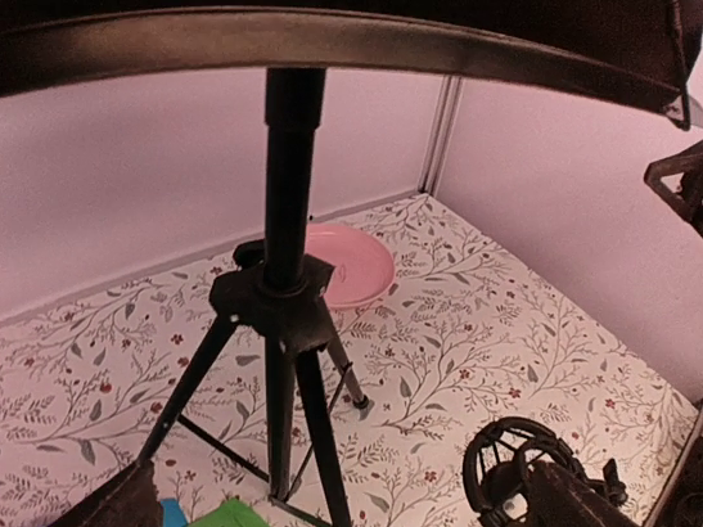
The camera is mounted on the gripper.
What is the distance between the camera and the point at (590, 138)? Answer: 65.3 centimetres
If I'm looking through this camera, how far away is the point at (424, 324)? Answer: 62.8 centimetres
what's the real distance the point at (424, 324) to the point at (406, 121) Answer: 42.4 centimetres
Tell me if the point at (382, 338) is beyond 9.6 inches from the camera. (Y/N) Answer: Y
